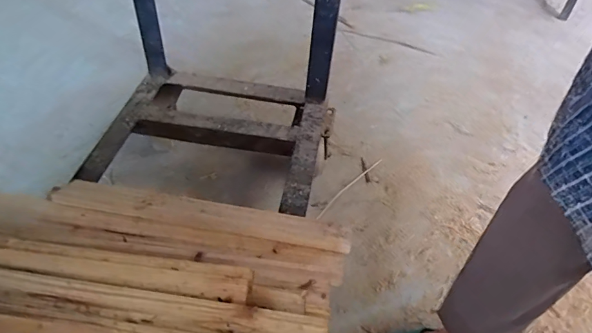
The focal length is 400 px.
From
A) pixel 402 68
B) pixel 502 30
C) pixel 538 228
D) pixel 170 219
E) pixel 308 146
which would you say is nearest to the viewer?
pixel 538 228

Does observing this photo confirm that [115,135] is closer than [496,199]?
Yes

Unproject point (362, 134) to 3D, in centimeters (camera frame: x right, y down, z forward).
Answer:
(18.9, -9.1, 115.6)

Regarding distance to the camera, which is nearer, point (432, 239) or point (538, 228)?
point (538, 228)

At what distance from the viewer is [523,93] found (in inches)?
51.11

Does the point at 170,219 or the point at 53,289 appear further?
the point at 170,219

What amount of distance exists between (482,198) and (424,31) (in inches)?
35.50

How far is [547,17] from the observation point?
5.805 ft

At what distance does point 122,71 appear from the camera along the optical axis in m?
1.500

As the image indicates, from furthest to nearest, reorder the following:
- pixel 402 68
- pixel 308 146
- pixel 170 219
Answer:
pixel 402 68
pixel 308 146
pixel 170 219

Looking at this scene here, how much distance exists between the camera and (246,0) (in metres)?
1.793

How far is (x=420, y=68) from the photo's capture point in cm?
143.9

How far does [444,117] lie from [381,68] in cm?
31.1

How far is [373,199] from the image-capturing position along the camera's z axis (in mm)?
996

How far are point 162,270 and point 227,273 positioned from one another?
0.083 meters

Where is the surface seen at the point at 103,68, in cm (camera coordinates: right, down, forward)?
(-69.2, -35.4, 145.1)

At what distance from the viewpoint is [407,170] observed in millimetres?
1076

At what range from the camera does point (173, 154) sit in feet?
3.498

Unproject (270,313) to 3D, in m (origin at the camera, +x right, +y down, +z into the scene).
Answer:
(-0.031, 0.177, 0.484)

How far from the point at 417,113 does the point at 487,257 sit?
76.2cm

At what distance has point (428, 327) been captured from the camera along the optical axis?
2.555 feet

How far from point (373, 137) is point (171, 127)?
56.6 centimetres

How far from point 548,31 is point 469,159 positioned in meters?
0.986
